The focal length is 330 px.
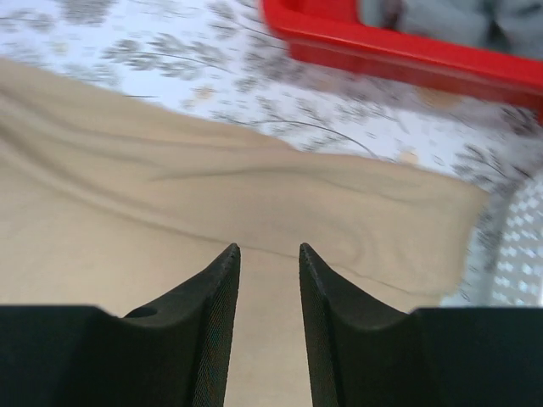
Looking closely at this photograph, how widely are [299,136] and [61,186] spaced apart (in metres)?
0.205

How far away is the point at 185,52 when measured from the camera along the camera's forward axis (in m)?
0.277

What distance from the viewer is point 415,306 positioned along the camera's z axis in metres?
0.266

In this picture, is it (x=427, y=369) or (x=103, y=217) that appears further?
(x=103, y=217)

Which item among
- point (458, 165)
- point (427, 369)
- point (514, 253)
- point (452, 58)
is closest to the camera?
point (427, 369)

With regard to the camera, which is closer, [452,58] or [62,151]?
[452,58]

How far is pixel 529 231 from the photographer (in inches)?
8.54

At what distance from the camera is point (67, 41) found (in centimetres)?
28.2

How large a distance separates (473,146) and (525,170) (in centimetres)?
4.5

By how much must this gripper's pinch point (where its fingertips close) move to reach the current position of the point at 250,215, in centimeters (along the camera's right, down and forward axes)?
(-1.6, -1.2, 12.4)

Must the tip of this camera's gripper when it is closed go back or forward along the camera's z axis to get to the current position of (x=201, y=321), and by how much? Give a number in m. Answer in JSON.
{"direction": "back", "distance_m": 0.079}

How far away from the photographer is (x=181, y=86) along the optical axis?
0.909 feet

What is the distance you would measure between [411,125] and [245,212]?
0.498ft

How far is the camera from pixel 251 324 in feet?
0.894

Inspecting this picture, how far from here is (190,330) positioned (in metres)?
0.061

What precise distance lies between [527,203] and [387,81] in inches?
5.35

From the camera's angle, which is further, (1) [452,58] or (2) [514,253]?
(2) [514,253]

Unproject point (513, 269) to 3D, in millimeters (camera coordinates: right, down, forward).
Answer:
(166, 43, 227)

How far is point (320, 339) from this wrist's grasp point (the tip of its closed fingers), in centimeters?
7.1

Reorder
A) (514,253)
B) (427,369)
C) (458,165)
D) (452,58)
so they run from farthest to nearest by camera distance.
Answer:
(458,165)
(514,253)
(452,58)
(427,369)

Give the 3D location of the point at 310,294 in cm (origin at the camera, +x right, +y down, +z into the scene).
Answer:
(1.1, 2.6, 10.0)

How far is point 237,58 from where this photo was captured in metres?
0.275

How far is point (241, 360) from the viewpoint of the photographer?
0.272m

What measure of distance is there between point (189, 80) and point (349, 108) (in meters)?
0.134

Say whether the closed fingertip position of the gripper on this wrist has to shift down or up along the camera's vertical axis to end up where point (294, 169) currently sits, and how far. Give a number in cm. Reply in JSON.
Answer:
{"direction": "up", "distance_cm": 5.0}

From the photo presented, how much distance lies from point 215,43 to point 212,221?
14.8 centimetres

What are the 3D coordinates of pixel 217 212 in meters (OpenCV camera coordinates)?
(-0.045, 0.004, 0.275)
